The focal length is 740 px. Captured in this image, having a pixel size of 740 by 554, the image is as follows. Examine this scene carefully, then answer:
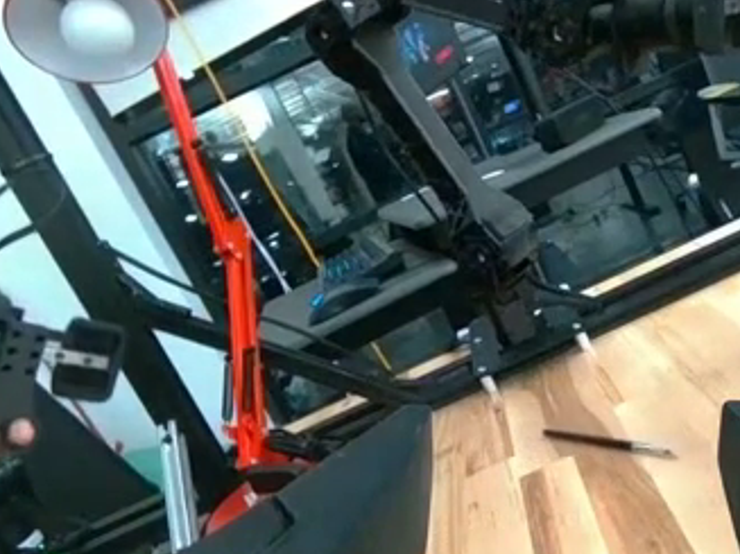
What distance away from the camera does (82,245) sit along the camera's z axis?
76.8cm

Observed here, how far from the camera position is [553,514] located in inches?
18.51

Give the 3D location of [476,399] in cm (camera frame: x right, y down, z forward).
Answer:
(10.9, 12.4, 73.9)

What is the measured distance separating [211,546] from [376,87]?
2.294ft

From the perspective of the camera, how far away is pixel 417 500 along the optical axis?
0.09 meters

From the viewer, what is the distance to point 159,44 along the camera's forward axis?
727 millimetres

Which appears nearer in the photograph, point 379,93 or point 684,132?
point 379,93

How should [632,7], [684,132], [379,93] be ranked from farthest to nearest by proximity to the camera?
[684,132], [379,93], [632,7]

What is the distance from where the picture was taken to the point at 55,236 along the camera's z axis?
76.8cm

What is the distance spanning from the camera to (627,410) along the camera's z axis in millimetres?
551

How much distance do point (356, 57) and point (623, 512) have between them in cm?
49.2

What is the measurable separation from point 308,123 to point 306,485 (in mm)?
3760

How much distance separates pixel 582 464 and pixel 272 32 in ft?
11.58

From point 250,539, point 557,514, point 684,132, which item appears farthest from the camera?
point 684,132

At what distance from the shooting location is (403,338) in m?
1.20

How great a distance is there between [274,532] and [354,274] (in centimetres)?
122.5

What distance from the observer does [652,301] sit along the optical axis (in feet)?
2.40

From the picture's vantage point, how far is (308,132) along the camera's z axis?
12.310 feet

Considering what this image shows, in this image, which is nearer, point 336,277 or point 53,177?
point 53,177

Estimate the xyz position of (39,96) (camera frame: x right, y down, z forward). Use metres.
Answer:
(-1.438, -0.805, 3.674)

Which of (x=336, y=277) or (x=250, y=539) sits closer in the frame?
(x=250, y=539)

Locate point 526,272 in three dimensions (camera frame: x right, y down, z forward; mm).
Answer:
(162, -5, 749)

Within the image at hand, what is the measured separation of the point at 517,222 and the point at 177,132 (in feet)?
1.15
